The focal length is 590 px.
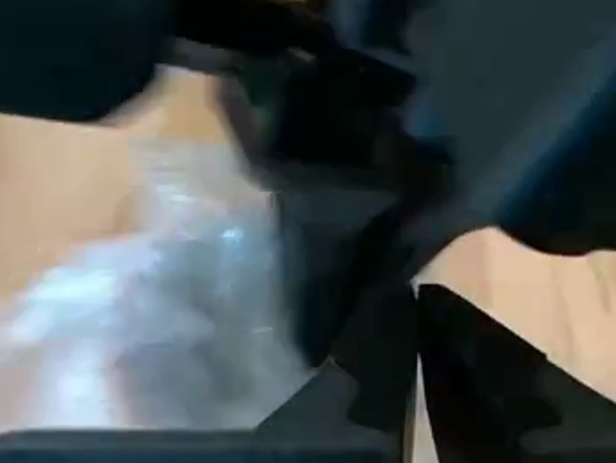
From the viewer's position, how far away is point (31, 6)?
0.309 feet

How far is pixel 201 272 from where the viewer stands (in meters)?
0.288

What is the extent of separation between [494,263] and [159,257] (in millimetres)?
176

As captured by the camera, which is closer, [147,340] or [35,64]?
[35,64]

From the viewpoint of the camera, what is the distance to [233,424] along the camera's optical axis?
251mm

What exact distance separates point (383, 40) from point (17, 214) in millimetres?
238

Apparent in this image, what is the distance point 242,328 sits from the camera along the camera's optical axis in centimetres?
27.5

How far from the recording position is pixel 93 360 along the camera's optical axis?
0.848 feet

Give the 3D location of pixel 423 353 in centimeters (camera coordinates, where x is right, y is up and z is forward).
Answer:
(1.8, -1.9, 9.2)

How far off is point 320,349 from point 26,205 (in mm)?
191

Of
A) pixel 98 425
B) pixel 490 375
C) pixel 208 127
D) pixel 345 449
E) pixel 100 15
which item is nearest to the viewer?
pixel 345 449

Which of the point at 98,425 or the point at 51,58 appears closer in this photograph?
the point at 51,58

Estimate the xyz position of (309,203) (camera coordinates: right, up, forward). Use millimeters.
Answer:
(1, 7, 139)

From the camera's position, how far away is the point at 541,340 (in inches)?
11.51

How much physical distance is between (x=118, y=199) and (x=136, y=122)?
2.24 inches

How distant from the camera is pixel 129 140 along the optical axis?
333 mm

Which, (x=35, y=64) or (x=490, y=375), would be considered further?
(x=35, y=64)

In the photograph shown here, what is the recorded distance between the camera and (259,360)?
268mm

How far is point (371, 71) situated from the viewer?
0.119 meters

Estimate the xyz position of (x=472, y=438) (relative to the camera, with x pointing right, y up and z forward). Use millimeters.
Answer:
(21, -26, 72)

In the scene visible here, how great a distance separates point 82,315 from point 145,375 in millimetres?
40

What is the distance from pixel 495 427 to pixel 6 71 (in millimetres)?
92

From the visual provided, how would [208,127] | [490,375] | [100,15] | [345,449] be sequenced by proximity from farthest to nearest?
[208,127] → [100,15] → [490,375] → [345,449]
